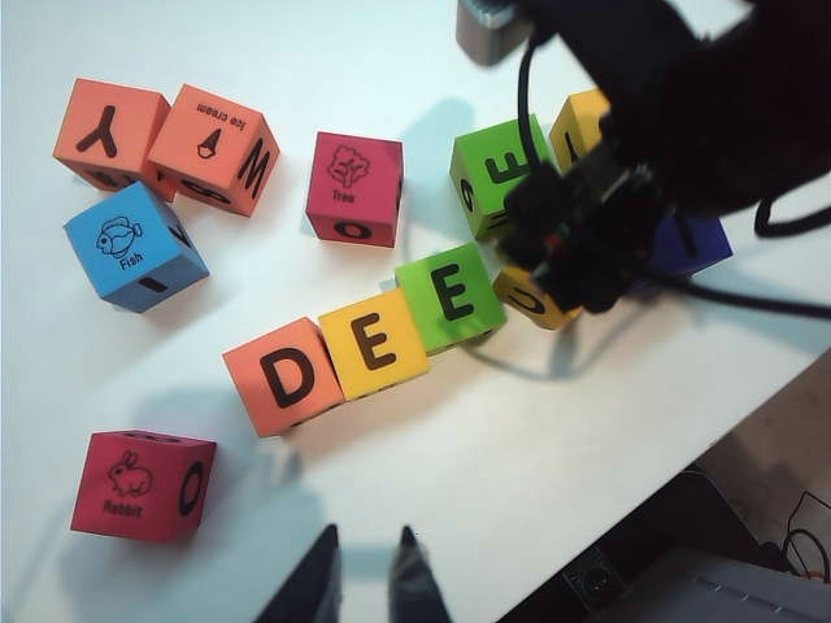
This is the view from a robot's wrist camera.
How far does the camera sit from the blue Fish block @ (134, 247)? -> around 33.1 centimeters
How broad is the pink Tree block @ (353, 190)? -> around 5.2 centimeters
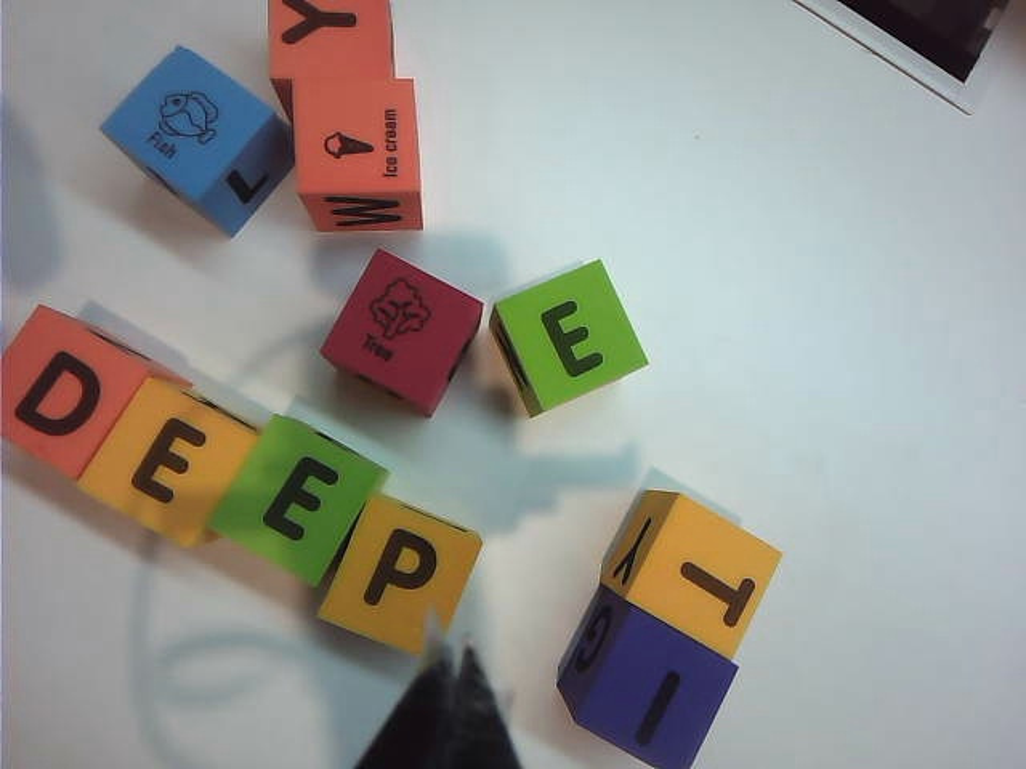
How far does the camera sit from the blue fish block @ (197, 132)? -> around 30.1 centimeters
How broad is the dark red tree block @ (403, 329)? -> around 5.2 centimeters
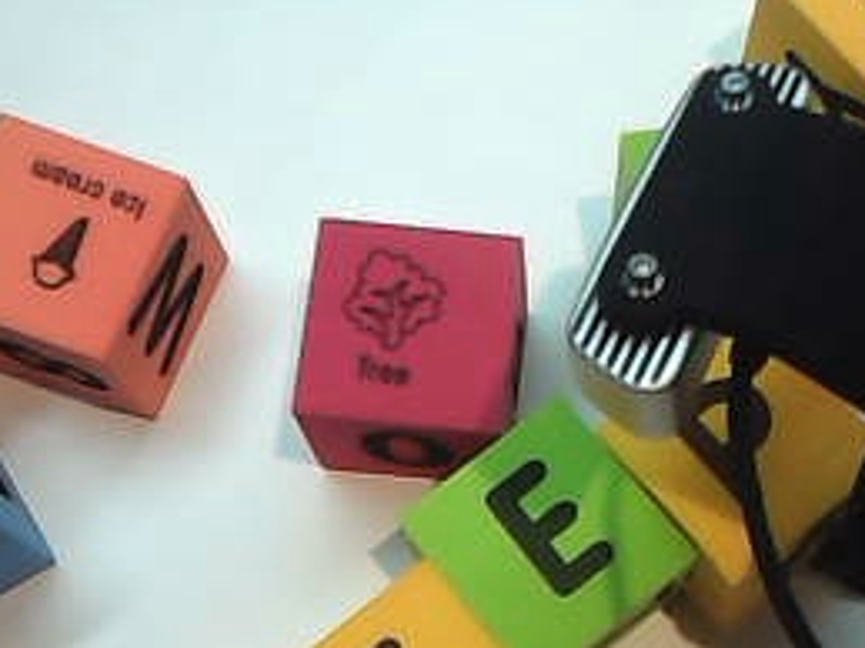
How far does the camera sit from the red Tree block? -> around 36.0 centimeters
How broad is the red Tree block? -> around 5.2 centimeters
